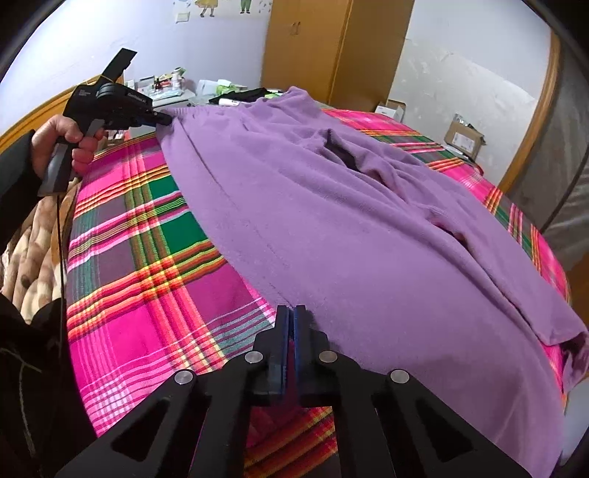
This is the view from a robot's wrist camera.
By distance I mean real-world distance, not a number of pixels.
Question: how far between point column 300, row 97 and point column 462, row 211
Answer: 33.7 cm

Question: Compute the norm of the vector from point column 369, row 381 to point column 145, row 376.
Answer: 11.1 cm

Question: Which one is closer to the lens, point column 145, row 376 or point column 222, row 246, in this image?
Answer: point column 145, row 376

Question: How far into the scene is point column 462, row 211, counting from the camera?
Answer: 21.1 cm

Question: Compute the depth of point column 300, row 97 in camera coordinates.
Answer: 35.6 cm

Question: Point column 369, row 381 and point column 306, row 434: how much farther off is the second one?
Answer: 2.0 cm

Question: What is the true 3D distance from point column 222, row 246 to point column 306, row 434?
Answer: 13.2 cm

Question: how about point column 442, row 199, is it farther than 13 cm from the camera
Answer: yes

